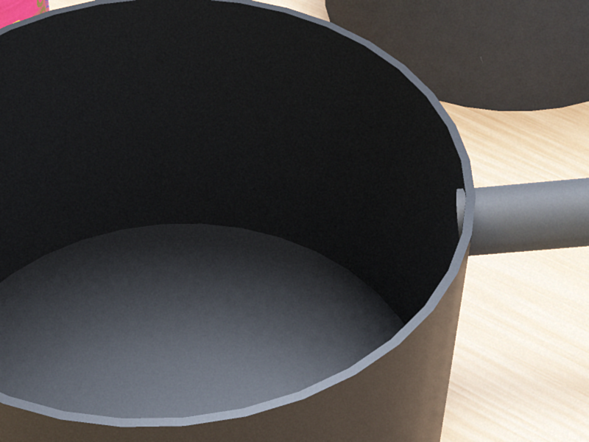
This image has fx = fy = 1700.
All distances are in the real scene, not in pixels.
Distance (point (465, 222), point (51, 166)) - 7 inches.
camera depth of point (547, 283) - 26 inches.
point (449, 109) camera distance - 29 inches.
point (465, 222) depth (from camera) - 21 inches.
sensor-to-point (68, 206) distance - 26 inches.
